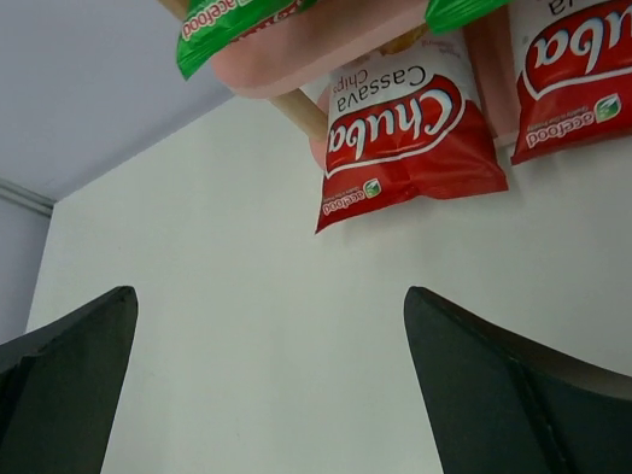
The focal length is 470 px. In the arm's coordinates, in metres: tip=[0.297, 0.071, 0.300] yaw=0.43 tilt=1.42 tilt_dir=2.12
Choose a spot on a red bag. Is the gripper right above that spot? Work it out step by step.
Red bag: at (409, 135)
Spot straight below the gripper: (519, 407)
Offset right in the image ≈ -0.013 m
Offset up in the image ≈ 0.207 m
Image right, in the arm's axes = (cos(yaw), sin(yaw)) = (cos(0.43), sin(0.43)) = (0.909, 0.417)
Image up, in the arm's axes = (-sin(yaw), cos(yaw)) = (-0.417, 0.909)
Move = offset right × image right + offset up × image up = -0.013 × (0.909, 0.417) + 0.207 × (-0.417, 0.909) = (-0.098, 0.183) m
Target = tip + move = (0.297, 0.071) + (-0.098, 0.183) = (0.199, 0.254) m
Length of the move = √((-0.098)² + 0.183²) = 0.208 m
Lined up (within 0.02 m)? 0.208 ≥ 0.02, so no
